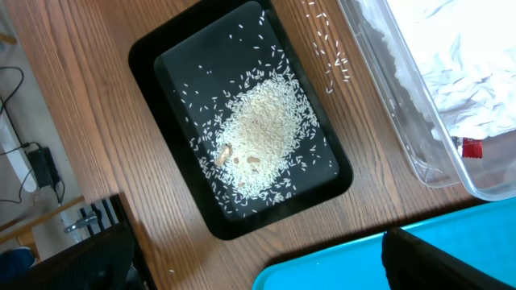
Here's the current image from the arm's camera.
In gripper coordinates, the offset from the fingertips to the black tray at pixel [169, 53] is 12.1 cm to the left, 3.0 cm up and 30.0 cm forward.
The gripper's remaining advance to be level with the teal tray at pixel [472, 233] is 16.0 cm.
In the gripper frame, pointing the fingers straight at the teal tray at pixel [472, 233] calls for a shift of 25.2 cm to the right and 15.4 cm down.
